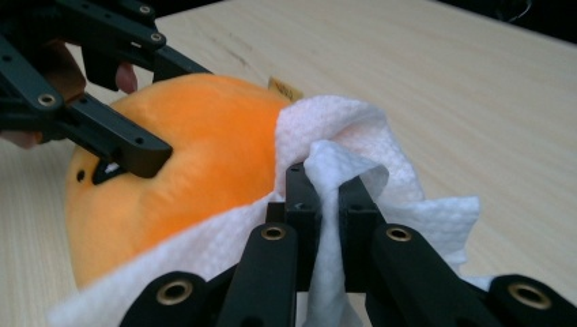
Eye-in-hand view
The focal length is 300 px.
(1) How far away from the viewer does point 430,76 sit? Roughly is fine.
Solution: The depth is 31 centimeters.
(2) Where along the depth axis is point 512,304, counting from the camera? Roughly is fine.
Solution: Roughly 5 centimeters.
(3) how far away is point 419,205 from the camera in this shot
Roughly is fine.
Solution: Roughly 10 centimeters from the viewpoint.
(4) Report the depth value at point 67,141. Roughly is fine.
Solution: Point 67,141 sits about 26 centimeters away.
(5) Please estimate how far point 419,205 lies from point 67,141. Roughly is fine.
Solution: approx 29 centimeters
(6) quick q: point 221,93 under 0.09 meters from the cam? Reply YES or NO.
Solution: NO
